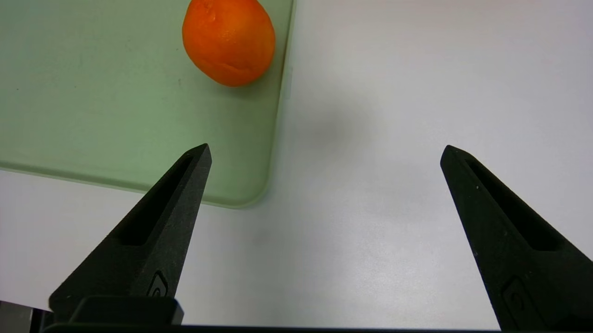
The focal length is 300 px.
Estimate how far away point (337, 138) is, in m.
0.28
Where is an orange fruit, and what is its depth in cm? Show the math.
Position in the image: (227, 30)
Opposite edges: (183, 43), (274, 43)
Size in the image = 274 − 183 = 91 px
Actual size ≈ 7.2 cm
Depth = focal length × actual size / size in the image = 300 × 7.2 / 91 = 23.7 cm
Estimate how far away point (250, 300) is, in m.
0.29
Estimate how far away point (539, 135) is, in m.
0.26
